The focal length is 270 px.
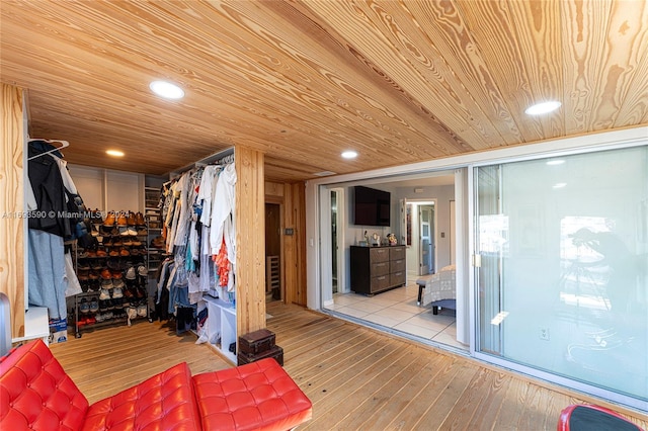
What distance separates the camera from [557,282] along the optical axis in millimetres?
2502

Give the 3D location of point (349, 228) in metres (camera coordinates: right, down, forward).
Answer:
(0.57, 0.28, 5.91)

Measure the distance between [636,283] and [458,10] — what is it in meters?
2.71

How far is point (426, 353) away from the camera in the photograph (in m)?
3.05

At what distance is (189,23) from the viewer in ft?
3.38

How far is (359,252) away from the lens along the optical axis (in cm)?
559

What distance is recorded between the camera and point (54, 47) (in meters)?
1.18

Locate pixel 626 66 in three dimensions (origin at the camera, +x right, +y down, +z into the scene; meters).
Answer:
(1.49, -0.74, 1.32)

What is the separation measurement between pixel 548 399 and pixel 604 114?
90.8 inches

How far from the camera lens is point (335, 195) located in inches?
221

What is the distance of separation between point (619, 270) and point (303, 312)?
3.87 m

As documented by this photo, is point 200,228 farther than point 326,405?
Yes

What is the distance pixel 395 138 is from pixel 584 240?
6.28 ft

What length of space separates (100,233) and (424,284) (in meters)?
4.96

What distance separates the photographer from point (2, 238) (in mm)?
1427

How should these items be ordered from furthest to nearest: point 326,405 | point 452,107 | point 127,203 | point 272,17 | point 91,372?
point 127,203
point 91,372
point 326,405
point 452,107
point 272,17

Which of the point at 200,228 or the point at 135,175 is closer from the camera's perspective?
the point at 200,228

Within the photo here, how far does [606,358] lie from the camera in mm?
2273

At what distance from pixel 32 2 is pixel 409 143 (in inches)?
99.5

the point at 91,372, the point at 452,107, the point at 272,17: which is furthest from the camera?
the point at 91,372

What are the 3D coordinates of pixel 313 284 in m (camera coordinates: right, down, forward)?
(-0.19, 1.22, 4.70)

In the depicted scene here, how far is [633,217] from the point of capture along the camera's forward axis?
7.20ft

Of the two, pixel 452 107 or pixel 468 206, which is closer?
pixel 452 107
